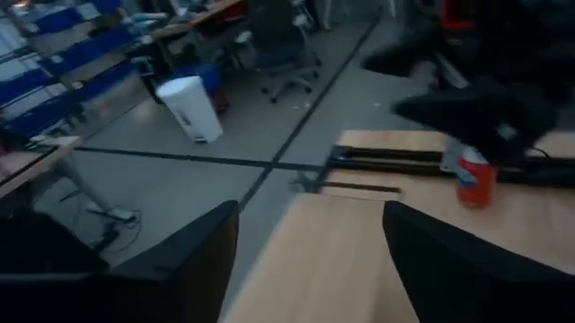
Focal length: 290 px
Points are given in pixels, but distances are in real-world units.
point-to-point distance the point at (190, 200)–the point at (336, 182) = 183.6 cm
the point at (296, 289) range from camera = 41.2 cm
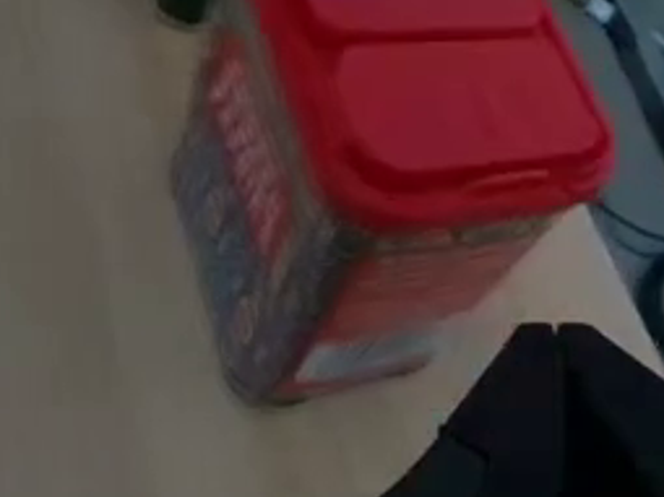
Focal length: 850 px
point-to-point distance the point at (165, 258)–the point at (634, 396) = 12.3 cm
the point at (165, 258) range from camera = 18.4 cm
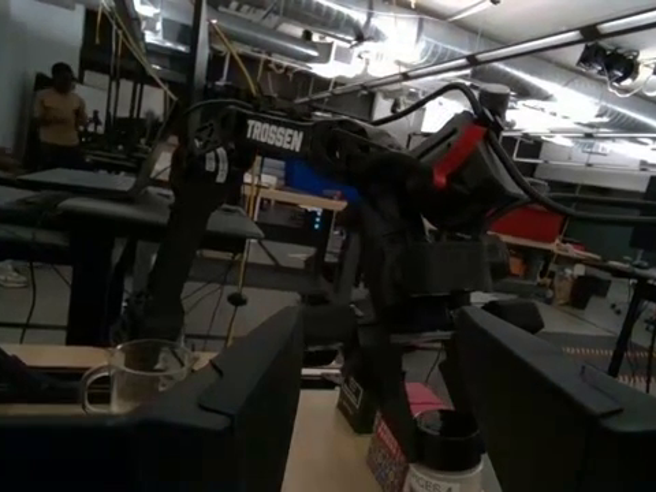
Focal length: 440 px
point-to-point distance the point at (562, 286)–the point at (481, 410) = 601.4 cm
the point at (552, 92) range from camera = 469.3 cm
